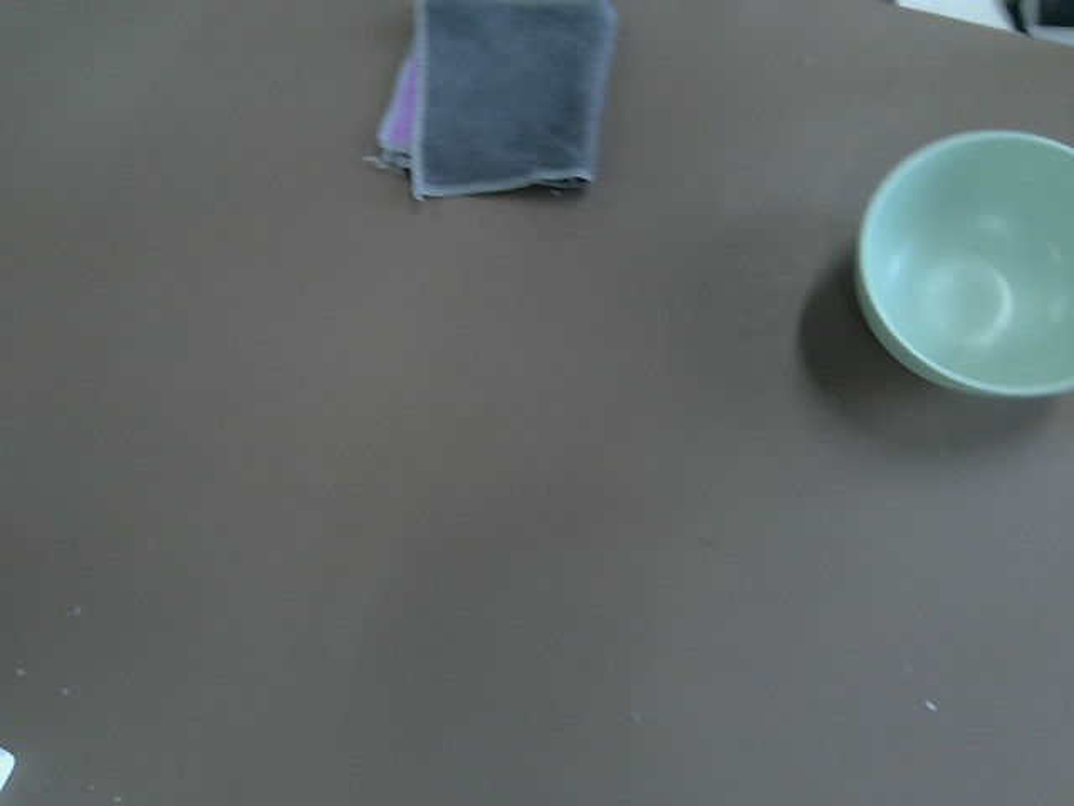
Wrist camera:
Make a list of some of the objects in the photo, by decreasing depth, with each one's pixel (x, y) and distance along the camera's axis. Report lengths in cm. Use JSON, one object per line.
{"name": "folded blue cloth", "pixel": [490, 96], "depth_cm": 46.4}
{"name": "light green bowl", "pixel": [965, 274], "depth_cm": 40.3}

